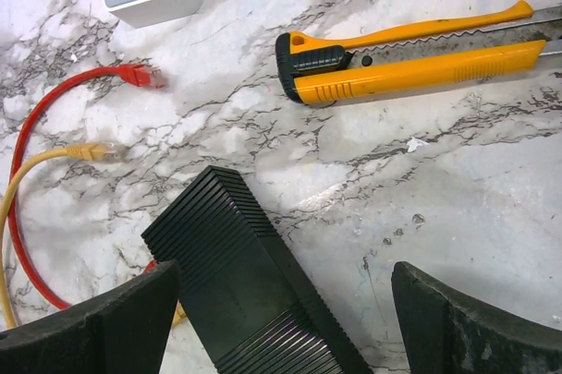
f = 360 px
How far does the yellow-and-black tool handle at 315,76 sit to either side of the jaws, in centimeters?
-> right: 1.5 cm
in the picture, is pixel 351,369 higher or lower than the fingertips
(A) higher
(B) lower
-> (B) lower
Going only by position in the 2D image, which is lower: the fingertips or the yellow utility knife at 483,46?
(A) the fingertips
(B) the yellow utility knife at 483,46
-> (A) the fingertips
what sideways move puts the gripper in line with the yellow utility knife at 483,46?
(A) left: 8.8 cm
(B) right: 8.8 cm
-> (B) right: 8.8 cm
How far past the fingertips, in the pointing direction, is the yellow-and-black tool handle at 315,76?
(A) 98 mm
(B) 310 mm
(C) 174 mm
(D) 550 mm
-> (A) 98 mm
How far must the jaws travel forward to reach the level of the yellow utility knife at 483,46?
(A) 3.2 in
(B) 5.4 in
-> (A) 3.2 in
